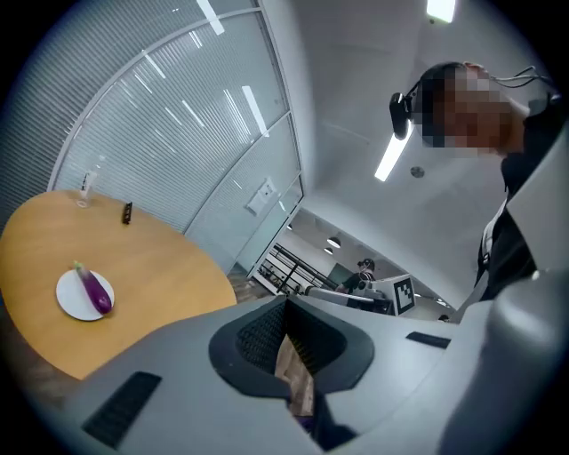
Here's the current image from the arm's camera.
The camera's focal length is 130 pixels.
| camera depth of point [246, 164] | 1.3 metres |
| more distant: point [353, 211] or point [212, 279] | point [353, 211] |
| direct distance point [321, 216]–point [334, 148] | 1.6 metres |
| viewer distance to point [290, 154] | 1.8 metres |
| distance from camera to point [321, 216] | 3.3 metres |
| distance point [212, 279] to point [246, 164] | 1.1 metres |
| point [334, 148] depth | 2.5 metres |
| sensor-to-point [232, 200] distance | 1.4 metres |
